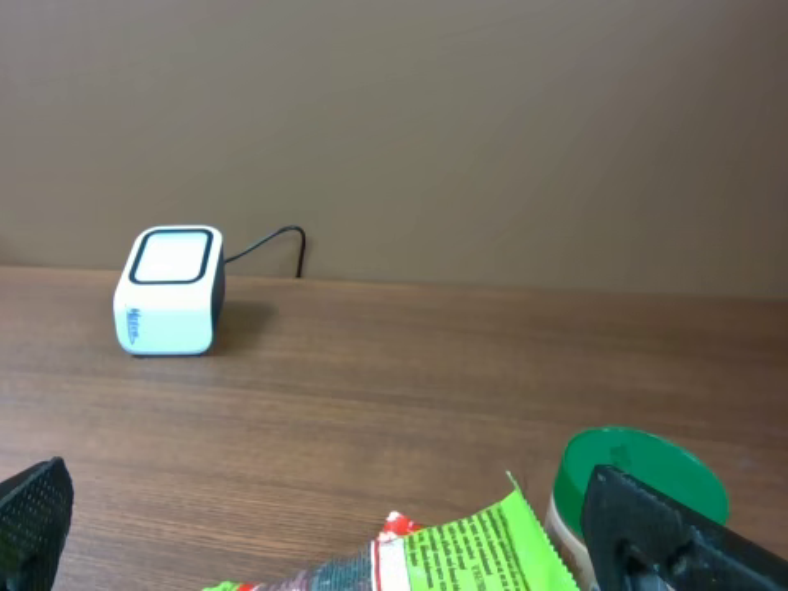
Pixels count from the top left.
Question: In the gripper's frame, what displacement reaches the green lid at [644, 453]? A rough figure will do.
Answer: 15 cm right, 10 cm down, 12 cm forward

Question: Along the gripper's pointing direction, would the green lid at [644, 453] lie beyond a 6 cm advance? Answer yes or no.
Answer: yes

